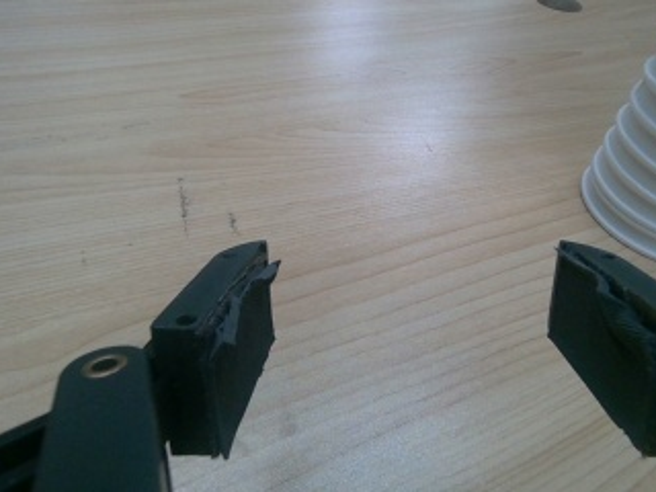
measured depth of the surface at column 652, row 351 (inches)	2.6
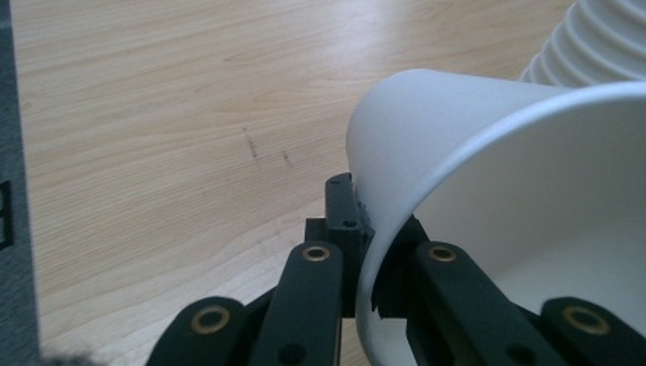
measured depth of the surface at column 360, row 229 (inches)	3.1
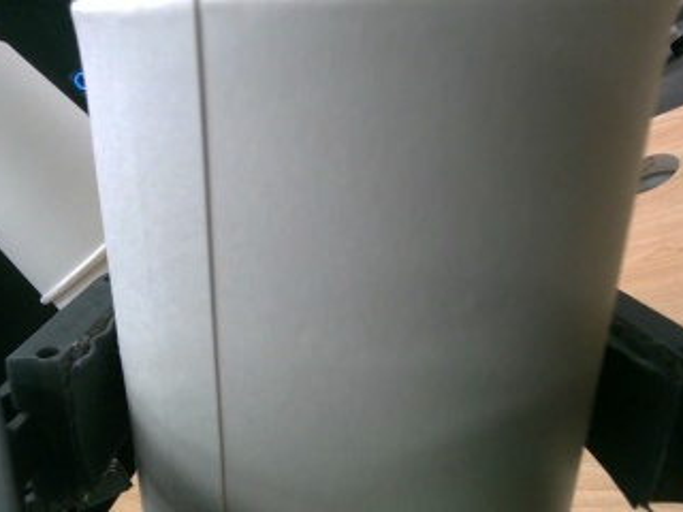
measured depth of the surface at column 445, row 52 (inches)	1.7
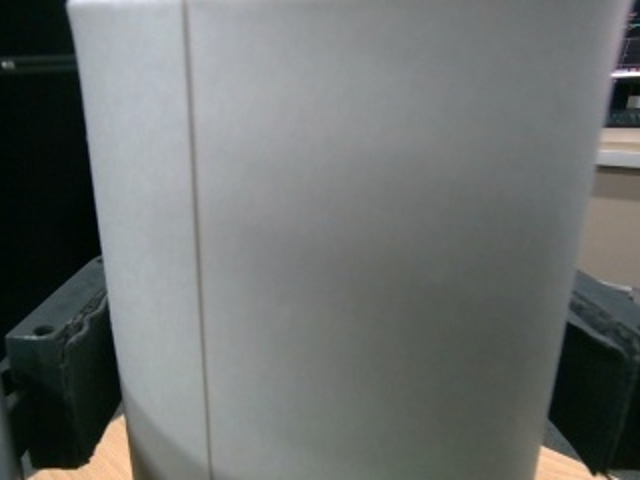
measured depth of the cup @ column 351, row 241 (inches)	1.9
